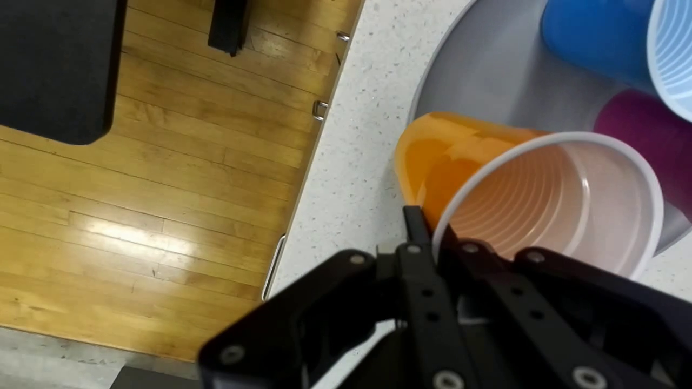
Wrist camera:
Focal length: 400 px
- Depth to the spot at pixel (576, 316), please.
- Approximately 110 mm.
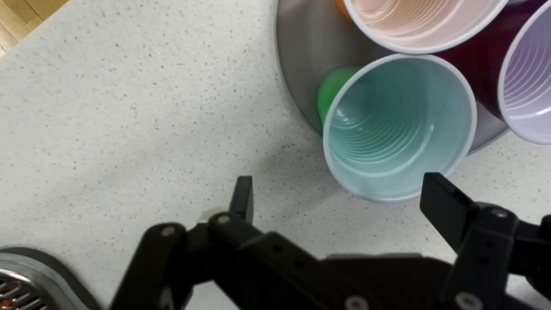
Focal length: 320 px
- Depth to the spot at pixel (96, 289), please.
- Approximately 363 mm.
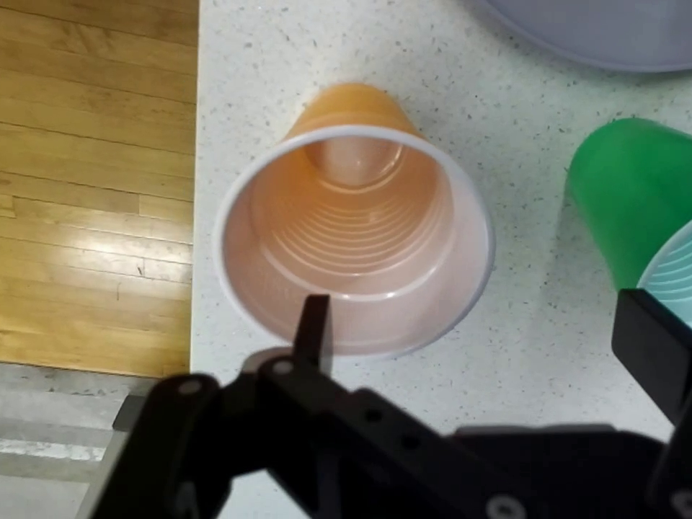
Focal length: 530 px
- Depth to the spot at pixel (60, 120), please.
- Approximately 1142 mm.
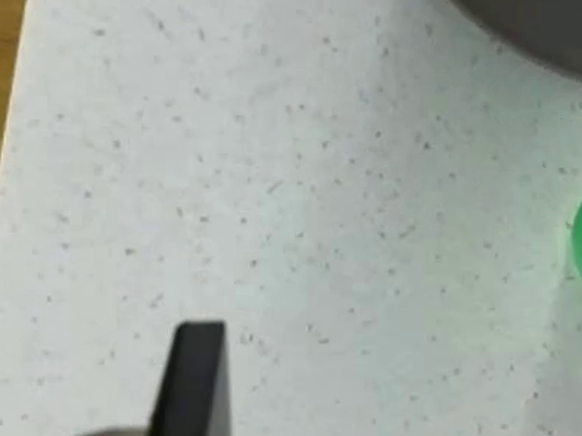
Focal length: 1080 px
- Depth to the spot at pixel (202, 313), please.
- Approximately 381 mm.
